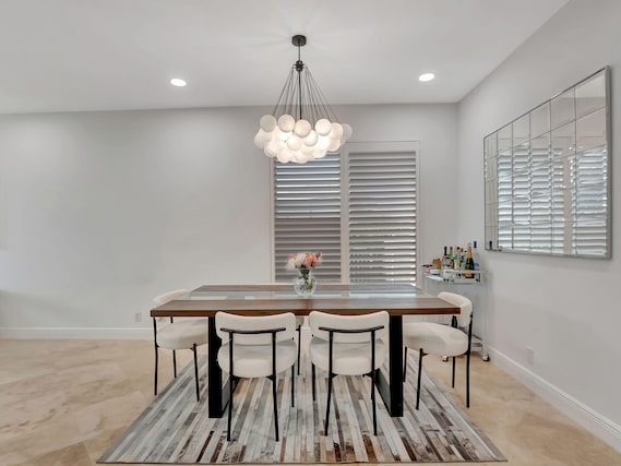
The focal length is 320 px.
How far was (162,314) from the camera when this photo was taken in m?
2.06

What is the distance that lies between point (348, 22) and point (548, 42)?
1.53 m

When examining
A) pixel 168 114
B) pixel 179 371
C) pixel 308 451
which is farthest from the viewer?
pixel 168 114

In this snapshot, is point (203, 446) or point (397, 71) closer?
point (203, 446)

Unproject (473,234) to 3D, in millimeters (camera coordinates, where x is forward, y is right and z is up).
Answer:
(3573, 1788, -12)

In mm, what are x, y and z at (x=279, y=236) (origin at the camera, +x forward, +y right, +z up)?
(3988, -384, -40)

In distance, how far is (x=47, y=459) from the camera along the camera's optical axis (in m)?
1.86

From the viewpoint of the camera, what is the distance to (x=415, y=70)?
10.2ft

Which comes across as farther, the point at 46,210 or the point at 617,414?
the point at 46,210

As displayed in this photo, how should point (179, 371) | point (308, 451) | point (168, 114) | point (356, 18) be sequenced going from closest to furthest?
point (308, 451), point (356, 18), point (179, 371), point (168, 114)

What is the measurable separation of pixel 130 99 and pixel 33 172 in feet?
5.46

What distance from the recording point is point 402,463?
5.98 feet

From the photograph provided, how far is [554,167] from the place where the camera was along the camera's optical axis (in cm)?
239

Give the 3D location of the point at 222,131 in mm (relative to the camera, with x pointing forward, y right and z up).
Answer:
(3971, -1101, 1260)

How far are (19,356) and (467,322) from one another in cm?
450

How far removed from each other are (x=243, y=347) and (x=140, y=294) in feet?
8.11

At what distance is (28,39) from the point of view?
8.27 ft

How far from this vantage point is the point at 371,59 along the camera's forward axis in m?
2.91

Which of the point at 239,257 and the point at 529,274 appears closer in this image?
the point at 529,274

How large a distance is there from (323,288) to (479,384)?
1.55 m

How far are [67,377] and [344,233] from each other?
3156mm

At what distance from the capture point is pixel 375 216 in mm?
3951

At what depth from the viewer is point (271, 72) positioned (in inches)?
123
